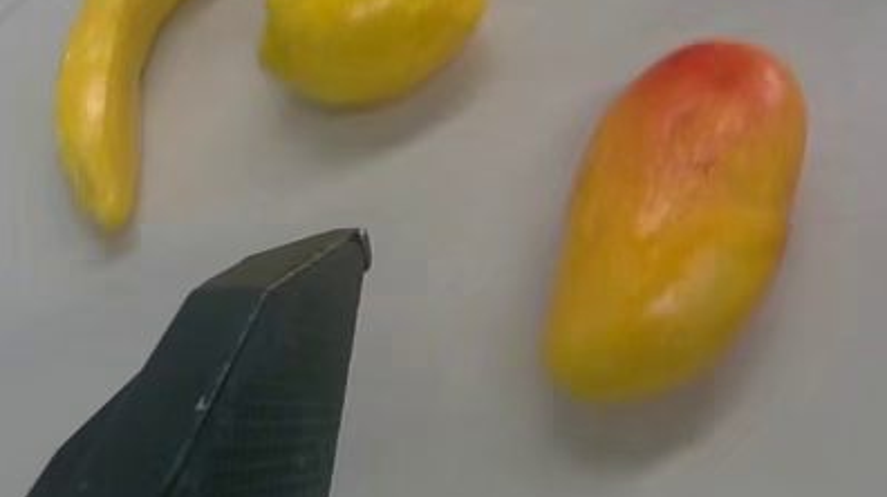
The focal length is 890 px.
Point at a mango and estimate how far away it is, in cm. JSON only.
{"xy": [677, 213], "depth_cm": 21.5}
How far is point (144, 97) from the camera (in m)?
0.28
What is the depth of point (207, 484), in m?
0.06
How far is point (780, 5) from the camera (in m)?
0.29
